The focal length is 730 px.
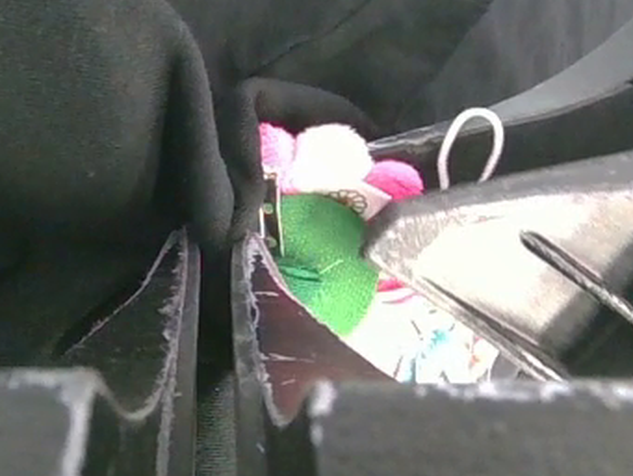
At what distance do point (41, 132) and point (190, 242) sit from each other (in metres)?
0.036

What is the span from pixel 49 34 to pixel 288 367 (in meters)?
0.065

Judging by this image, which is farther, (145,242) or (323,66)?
(323,66)

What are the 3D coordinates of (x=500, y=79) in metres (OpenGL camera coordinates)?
(0.072, 0.063, -0.293)

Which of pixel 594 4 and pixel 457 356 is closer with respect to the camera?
pixel 457 356

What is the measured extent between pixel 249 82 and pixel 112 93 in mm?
43

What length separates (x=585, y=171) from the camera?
0.160 m

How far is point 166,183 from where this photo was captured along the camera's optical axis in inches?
5.31

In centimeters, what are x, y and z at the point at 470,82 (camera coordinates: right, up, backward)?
(5.6, 5.8, -27.2)

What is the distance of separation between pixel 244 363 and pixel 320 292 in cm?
7.1

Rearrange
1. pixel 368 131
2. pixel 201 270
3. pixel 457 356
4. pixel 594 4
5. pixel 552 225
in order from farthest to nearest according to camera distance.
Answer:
1. pixel 594 4
2. pixel 457 356
3. pixel 368 131
4. pixel 552 225
5. pixel 201 270

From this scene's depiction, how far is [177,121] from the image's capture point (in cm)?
13.2

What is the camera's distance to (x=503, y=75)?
296 mm

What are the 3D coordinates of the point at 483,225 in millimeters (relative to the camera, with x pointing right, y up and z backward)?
(33, 3, -152)

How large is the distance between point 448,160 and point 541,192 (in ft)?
0.096

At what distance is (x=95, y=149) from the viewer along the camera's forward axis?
0.117m

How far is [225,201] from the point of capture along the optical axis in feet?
0.437

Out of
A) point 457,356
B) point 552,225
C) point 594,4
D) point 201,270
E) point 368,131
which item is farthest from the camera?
point 594,4

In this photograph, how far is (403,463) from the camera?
0.034 meters

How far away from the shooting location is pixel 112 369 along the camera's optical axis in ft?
0.262

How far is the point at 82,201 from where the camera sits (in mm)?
120

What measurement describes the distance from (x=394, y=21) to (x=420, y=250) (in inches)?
2.85
